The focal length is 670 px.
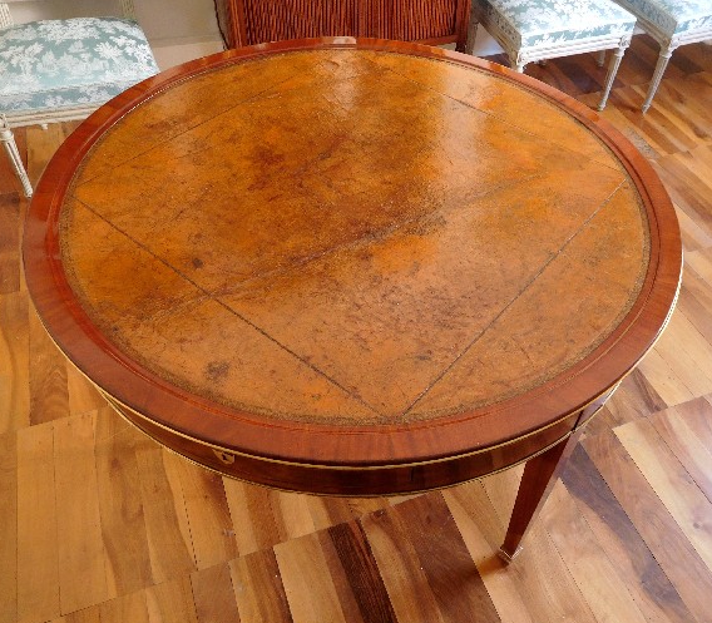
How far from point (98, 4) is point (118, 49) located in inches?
21.8

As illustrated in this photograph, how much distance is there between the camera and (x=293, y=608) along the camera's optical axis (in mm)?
1189

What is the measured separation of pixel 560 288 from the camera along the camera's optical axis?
0.91 m

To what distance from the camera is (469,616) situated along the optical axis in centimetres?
118

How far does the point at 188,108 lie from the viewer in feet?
4.00

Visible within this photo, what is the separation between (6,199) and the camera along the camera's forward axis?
1.93 metres

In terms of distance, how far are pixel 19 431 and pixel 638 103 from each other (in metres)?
2.22

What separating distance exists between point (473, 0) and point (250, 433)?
186 centimetres

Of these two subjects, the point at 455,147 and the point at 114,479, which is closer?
the point at 455,147

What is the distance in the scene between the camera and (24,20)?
2114 mm

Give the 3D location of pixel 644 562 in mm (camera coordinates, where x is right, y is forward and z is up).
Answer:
(540, 1254, -469)

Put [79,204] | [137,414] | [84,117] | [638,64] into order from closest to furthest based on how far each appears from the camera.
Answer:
1. [137,414]
2. [79,204]
3. [84,117]
4. [638,64]

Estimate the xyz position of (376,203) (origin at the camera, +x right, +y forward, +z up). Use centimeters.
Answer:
(3, 104, 17)

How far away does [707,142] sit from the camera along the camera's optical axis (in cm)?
222

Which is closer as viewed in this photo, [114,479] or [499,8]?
[114,479]

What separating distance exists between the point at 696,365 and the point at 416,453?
3.64 ft

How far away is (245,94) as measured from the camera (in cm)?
126

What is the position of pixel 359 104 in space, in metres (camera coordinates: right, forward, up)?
(0.01, 1.24, 0.39)

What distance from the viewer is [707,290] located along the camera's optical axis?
1.74 meters

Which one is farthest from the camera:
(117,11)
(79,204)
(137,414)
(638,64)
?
(638,64)

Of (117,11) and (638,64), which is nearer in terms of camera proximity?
(117,11)

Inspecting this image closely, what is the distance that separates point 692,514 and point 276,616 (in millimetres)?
828

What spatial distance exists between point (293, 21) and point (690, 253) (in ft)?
4.25
